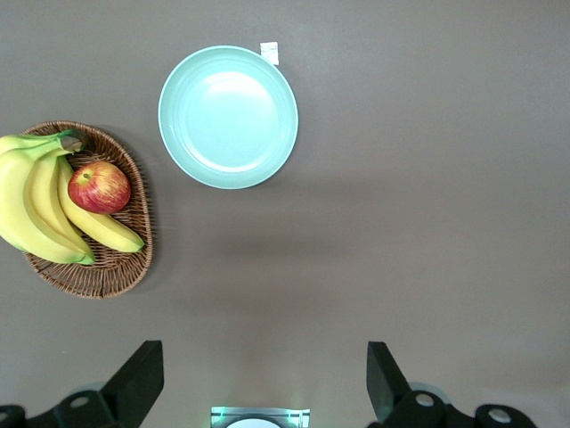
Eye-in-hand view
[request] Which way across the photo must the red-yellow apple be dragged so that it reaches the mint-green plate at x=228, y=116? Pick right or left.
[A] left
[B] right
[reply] [B]
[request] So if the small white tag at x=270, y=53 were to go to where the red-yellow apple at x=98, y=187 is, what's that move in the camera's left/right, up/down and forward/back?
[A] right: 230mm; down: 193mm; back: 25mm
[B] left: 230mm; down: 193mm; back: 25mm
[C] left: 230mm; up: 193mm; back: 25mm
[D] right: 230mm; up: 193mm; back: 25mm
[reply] [B]
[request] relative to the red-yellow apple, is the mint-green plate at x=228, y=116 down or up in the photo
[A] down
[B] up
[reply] [B]
